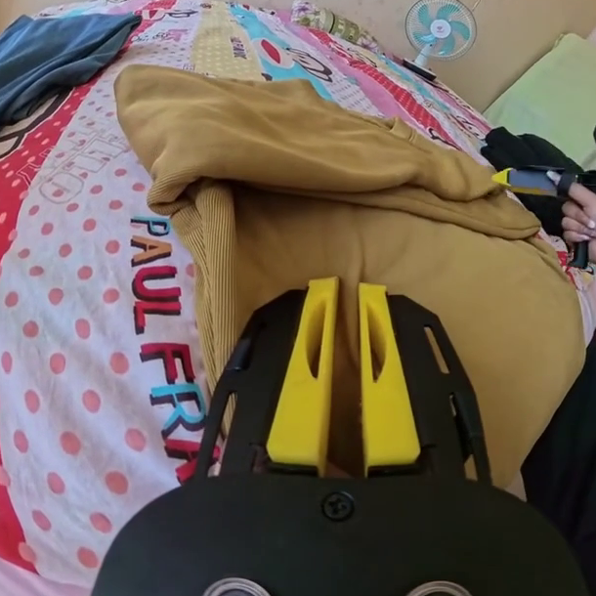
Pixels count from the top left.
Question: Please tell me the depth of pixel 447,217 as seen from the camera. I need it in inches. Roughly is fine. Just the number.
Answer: 10

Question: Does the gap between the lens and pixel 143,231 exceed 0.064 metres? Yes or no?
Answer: Yes

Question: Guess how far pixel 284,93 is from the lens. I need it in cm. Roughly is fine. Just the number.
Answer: 30

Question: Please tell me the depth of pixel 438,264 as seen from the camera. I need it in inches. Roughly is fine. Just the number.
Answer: 9

